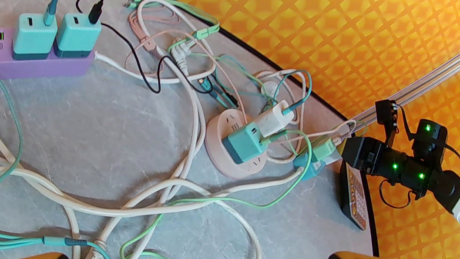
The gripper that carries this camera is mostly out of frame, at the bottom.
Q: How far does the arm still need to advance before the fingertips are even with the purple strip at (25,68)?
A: ~8.3 inches
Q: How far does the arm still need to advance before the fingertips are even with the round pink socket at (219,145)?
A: ~10.5 inches
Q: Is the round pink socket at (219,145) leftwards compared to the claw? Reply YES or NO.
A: NO
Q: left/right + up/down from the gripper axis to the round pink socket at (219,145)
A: right by 2.2 inches; down by 4.6 inches
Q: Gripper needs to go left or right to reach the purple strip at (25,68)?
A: left
